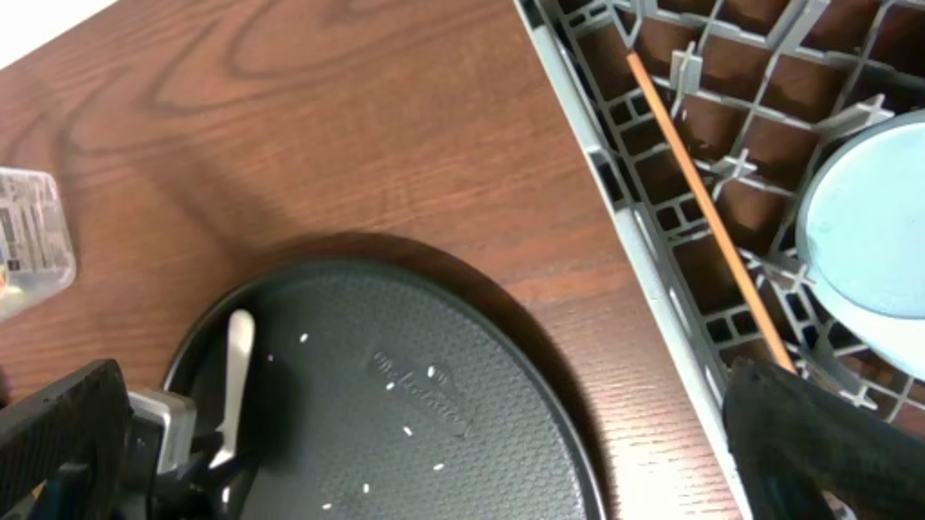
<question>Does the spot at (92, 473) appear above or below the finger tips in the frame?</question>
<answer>below</answer>
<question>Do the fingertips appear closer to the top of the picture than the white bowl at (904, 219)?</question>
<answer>no</answer>
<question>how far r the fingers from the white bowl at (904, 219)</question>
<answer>9.2in</answer>
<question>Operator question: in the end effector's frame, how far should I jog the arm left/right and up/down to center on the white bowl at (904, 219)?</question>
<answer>7.4in right, 1.3in down</answer>
